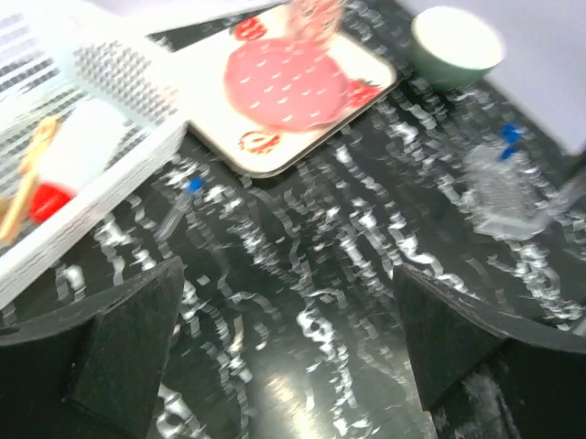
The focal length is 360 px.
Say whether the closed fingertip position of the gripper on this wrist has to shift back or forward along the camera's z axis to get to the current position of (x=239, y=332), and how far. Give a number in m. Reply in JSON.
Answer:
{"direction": "forward", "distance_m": 0.227}

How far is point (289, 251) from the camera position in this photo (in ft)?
1.417

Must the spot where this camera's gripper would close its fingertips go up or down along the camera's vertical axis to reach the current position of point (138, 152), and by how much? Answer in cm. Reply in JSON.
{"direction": "up", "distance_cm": 8.7}

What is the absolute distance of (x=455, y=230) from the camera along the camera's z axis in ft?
1.619

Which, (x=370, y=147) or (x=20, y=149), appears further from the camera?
(x=370, y=147)

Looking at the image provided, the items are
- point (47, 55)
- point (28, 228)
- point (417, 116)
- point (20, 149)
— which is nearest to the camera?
point (28, 228)

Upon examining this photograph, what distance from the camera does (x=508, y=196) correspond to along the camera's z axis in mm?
532

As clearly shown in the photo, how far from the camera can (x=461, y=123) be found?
1.978 feet

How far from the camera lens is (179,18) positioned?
1.949 feet

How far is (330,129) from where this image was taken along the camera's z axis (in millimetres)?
520

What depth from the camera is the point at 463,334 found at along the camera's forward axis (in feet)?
0.295

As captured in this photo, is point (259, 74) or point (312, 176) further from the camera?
point (259, 74)

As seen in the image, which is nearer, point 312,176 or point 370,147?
point 312,176

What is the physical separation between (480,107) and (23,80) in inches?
27.66

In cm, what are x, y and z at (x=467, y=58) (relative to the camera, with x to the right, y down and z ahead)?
(30.5, -29.1, 62.3)

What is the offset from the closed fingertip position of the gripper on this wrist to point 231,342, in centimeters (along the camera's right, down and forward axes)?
(-6.4, 10.5, 22.1)

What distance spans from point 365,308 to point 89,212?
0.319m

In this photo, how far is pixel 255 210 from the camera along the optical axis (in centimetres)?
45.0

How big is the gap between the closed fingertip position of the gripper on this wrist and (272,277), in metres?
0.267

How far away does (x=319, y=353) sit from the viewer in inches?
15.01

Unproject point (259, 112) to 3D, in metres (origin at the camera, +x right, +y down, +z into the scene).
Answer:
(-0.050, -0.157, 0.509)

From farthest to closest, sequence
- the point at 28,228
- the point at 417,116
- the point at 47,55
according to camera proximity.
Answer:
1. the point at 417,116
2. the point at 47,55
3. the point at 28,228

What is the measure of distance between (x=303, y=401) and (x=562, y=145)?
2.046 ft

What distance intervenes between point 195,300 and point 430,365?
0.314m

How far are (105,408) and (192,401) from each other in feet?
0.940

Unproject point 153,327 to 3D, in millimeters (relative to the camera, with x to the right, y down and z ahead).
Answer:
(-45, 34, 115)

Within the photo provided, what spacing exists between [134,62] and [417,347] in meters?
0.448
